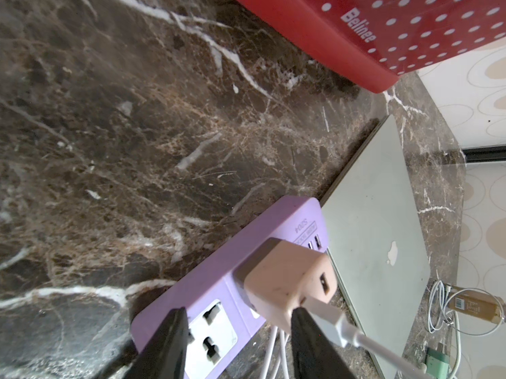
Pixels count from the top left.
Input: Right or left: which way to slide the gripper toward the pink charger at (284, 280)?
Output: Right, judging by the image.
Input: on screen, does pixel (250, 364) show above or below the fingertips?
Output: Pixel (250, 364) appears below the fingertips in the photo.
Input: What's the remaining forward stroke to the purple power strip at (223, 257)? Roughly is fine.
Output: Around 6 centimetres forward.
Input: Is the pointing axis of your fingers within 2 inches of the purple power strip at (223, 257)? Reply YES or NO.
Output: YES
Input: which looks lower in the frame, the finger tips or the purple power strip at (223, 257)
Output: In the frame, the finger tips appear lower than the purple power strip at (223, 257).
